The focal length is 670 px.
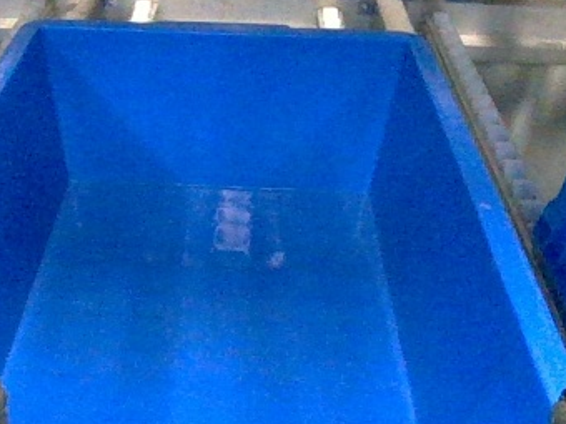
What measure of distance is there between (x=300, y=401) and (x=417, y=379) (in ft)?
0.290

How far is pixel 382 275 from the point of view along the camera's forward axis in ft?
2.020

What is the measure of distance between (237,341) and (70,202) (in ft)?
0.814

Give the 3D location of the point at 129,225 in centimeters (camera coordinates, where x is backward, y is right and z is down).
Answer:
(-64.5, -15.2, 1.3)

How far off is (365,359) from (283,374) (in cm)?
6.8

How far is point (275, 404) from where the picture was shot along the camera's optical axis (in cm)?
49.0

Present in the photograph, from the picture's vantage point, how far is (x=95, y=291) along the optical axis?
569 mm

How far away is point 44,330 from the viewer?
0.526 metres

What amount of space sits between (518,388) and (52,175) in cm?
46.6

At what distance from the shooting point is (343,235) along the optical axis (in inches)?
25.97

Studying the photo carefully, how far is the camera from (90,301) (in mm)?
557

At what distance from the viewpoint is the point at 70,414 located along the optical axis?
1.515ft

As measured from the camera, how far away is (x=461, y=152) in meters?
0.490

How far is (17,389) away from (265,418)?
18.7cm

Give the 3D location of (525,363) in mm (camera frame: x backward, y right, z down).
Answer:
(-336, 119, 75)

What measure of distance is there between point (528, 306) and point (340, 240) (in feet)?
0.997

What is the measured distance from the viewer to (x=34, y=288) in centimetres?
56.2

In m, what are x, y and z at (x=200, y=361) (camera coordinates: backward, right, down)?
(-0.518, -0.065, 0.119)
